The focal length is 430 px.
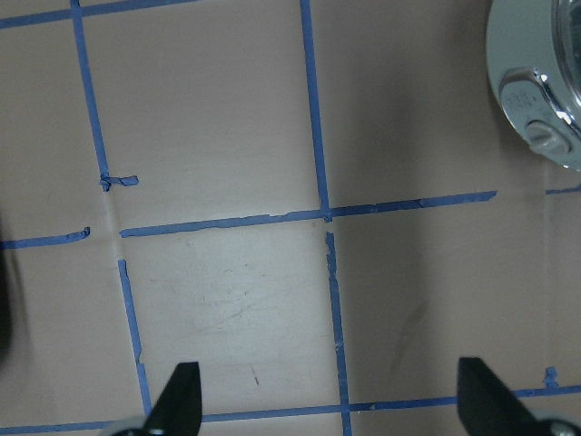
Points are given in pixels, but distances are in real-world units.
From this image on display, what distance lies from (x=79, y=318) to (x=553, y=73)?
1.921ft

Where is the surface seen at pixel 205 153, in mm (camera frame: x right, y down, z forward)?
(-106, -73, 487)

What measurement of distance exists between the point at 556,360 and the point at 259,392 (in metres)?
0.374

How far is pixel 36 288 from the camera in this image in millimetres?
533

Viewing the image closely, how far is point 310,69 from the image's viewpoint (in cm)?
46.2

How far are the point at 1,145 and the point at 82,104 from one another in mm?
113

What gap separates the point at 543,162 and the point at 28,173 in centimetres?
59.1

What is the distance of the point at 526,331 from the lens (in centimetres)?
50.8

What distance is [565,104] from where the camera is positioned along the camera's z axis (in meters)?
0.368

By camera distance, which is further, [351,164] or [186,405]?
[351,164]

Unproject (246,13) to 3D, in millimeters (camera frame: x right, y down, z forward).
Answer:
(-55, -218, 454)

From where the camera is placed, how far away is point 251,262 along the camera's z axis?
20.12 inches

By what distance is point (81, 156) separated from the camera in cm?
49.4

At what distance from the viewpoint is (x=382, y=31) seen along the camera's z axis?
45.1cm

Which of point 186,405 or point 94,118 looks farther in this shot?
point 94,118

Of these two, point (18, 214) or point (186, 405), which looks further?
point (18, 214)

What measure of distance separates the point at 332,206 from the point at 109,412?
41.2 centimetres

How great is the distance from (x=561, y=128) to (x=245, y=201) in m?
0.327

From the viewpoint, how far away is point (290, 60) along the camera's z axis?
46.1 cm

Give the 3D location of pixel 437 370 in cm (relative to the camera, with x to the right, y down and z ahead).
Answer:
(17.4, 19.2, 53.1)

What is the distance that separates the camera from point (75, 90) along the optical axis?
1.568 ft
